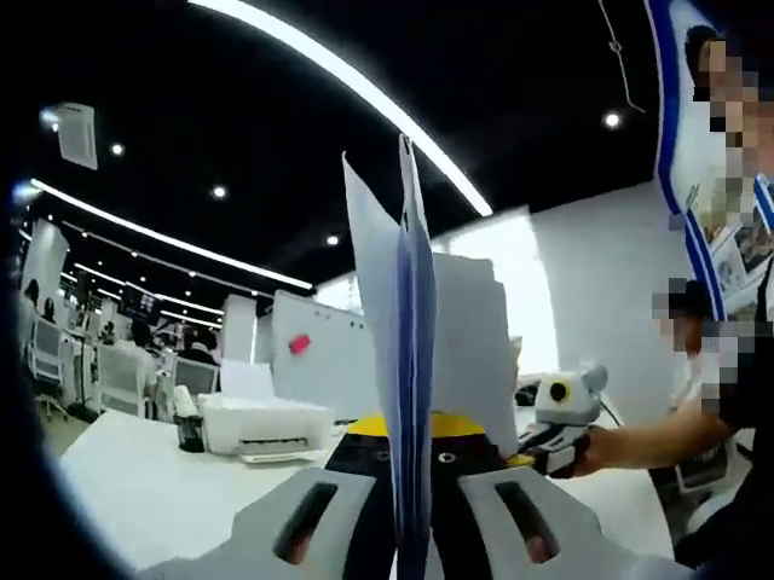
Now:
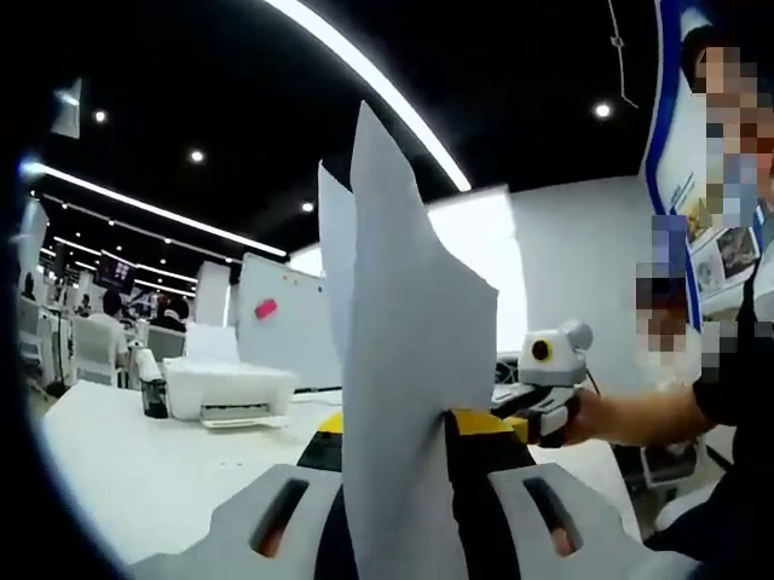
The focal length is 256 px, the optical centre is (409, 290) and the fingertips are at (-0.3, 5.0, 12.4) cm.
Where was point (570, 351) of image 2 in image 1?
[585, 391]
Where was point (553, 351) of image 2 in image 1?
[570, 392]
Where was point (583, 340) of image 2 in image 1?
[598, 381]
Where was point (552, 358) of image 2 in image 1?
[568, 398]
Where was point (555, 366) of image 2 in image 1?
[571, 406]
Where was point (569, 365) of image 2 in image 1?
[583, 405]
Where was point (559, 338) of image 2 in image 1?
[575, 380]
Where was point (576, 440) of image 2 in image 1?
[586, 472]
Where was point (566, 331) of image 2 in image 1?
[583, 372]
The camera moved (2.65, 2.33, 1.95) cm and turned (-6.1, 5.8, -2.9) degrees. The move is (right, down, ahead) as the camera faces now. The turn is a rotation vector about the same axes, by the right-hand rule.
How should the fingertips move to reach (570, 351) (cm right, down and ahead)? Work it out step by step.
Same point in image 1: (585, 391)
Lens distortion: too large to triangulate
Depth ≈ 23.4 cm
Right of the camera ≈ 17.6 cm
Down from the camera ≈ 6.6 cm
From the fingertips = (right, down, depth) - fingertips = (17.6, 6.6, 23.4) - (-0.3, 5.0, 12.4) = (17.9, 1.6, 11.0) cm
Would the fingertips close on that exact spot? no
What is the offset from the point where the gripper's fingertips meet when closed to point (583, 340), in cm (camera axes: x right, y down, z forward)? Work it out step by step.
Same point in image 1: (598, 381)
Lens distortion: too large to triangulate
Depth ≈ 23.8 cm
Right of the camera ≈ 19.8 cm
Down from the camera ≈ 5.6 cm
From the fingertips = (right, down, depth) - fingertips = (19.8, 5.6, 23.8) - (-0.3, 5.0, 12.4) = (20.1, 0.6, 11.4) cm
Would the fingertips close on that exact spot? no
